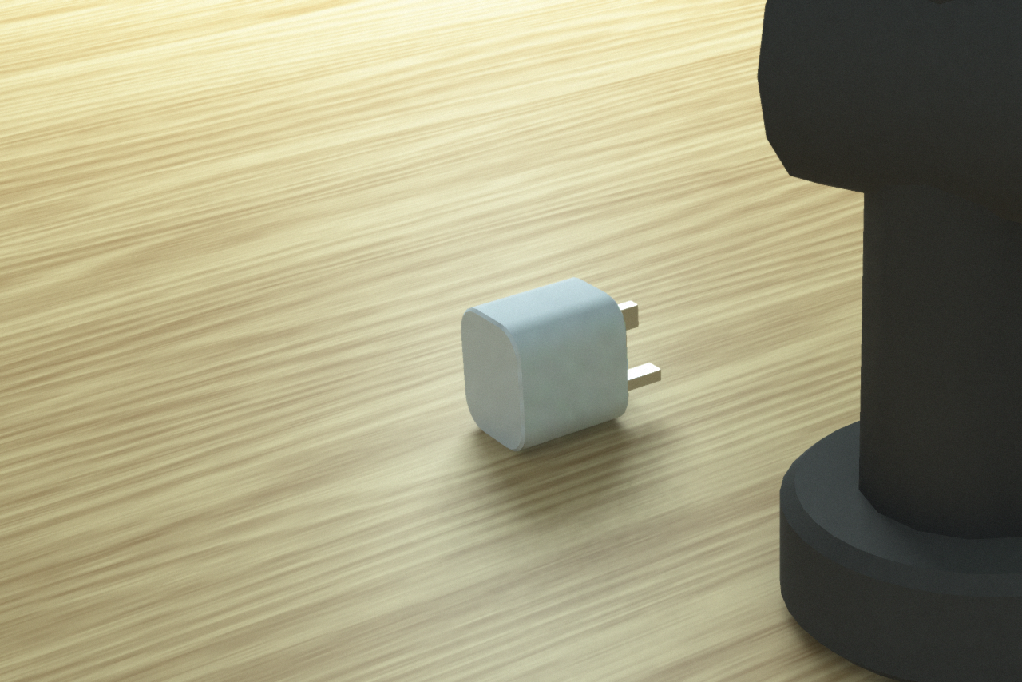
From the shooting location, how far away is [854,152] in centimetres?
48.6

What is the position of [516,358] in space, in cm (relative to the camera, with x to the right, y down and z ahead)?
(0.2, 0.5, 62.8)

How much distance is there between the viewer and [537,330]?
633 millimetres

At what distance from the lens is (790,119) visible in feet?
1.616

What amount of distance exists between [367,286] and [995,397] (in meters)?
0.334

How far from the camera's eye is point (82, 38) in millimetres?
1133

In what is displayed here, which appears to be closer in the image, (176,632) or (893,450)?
(893,450)

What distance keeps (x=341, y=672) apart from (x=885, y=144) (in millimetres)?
199

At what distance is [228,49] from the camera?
109.7 cm

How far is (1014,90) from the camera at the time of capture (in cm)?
45.0

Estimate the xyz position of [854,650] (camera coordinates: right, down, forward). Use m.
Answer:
(0.088, 0.080, 0.522)

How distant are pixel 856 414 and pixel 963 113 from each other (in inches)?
8.45

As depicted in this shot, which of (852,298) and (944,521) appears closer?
(944,521)

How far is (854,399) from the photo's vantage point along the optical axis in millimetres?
670

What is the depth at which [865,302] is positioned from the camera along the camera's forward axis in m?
0.517

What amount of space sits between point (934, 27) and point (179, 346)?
361 mm
